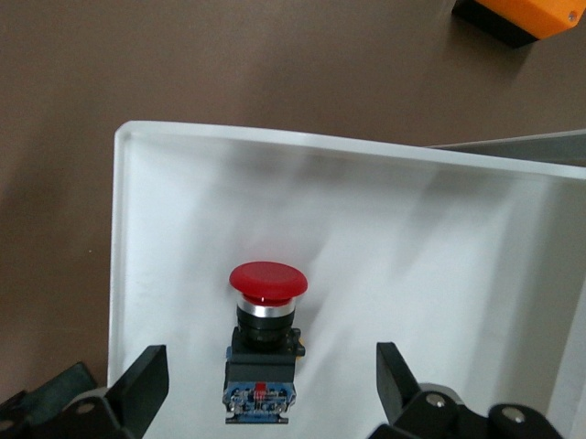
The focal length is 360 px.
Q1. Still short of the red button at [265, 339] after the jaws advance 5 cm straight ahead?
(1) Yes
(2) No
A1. (2)

